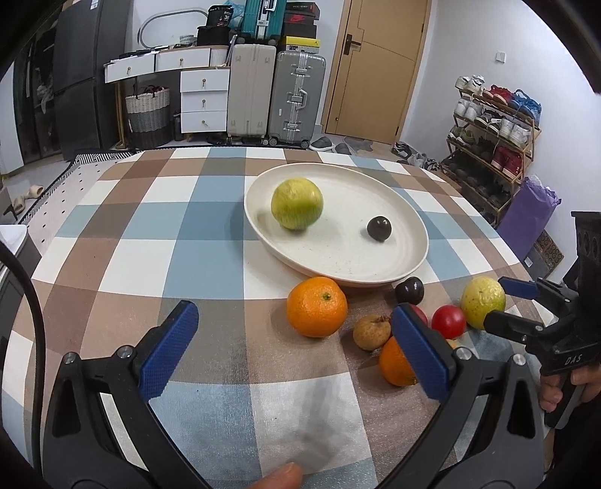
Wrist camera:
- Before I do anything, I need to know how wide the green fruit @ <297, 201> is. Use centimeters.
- 4.7 cm
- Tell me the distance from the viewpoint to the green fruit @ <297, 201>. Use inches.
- 7.8 in
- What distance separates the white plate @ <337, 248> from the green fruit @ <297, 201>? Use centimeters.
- 6.1 cm
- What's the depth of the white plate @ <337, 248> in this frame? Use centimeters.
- 21.9 cm
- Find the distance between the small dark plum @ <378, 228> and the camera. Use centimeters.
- 22.6 cm
